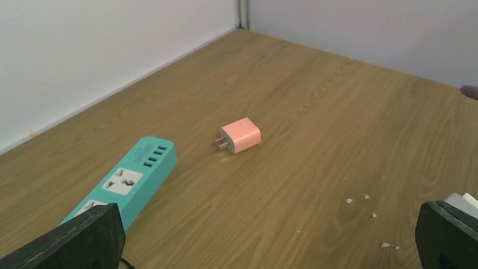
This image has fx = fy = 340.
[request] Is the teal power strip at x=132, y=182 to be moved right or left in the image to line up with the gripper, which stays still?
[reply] right
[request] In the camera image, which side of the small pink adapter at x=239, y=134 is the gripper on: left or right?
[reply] right
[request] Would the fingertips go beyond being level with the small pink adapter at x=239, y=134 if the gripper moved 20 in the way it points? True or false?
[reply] True.
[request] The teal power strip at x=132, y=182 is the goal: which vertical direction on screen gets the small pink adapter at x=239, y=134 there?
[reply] down
